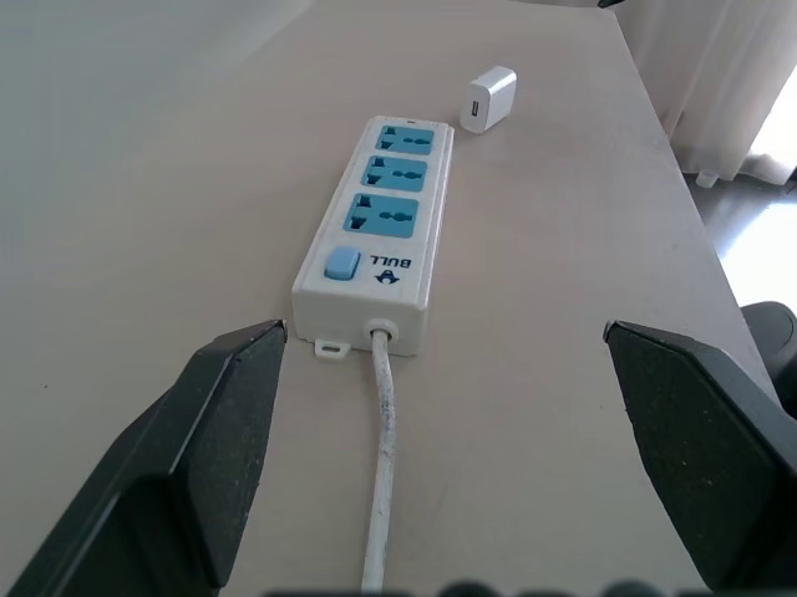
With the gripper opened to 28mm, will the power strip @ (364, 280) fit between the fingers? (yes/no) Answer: No.
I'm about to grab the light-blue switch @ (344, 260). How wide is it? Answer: Roughly 12mm.
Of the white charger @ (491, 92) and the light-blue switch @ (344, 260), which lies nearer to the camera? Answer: The light-blue switch.
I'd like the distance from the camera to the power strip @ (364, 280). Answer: Roughly 199mm.
